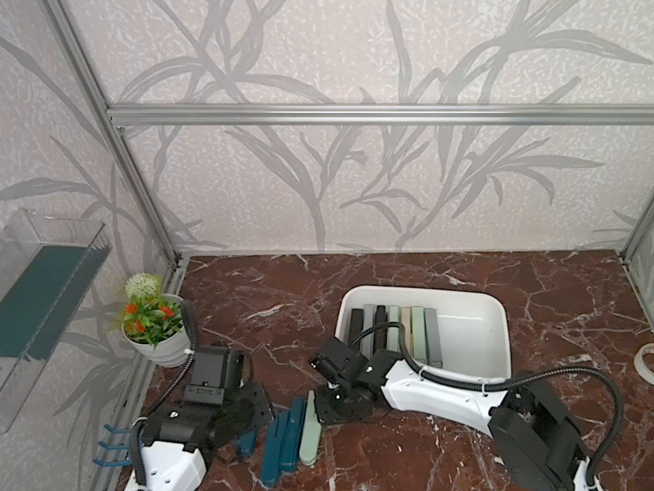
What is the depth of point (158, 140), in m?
1.018
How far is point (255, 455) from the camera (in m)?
0.902
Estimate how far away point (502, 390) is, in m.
0.573
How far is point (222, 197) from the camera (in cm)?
113.9
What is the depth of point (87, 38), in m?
0.859
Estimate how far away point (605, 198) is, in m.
1.150
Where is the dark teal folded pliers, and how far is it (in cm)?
(280, 429), 91.2 cm
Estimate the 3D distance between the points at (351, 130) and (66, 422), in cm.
78.6
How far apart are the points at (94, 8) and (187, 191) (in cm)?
38.9
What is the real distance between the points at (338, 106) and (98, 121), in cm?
47.3
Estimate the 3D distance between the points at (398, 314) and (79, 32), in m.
0.794
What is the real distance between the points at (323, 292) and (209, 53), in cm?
54.3
